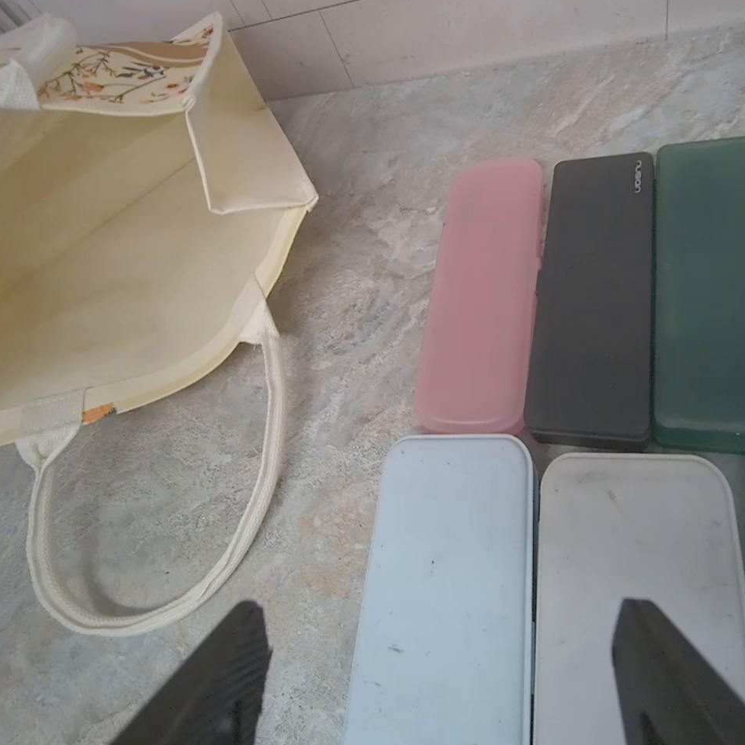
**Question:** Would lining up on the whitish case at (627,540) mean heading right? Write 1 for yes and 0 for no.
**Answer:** 1

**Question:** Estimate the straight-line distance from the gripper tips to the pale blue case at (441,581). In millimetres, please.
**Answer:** 190

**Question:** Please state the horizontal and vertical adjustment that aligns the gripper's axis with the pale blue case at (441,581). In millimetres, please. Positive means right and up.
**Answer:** -1, -145

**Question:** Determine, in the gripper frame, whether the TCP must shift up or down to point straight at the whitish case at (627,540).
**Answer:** down

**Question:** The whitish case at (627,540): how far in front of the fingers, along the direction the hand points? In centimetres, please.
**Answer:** 11.8

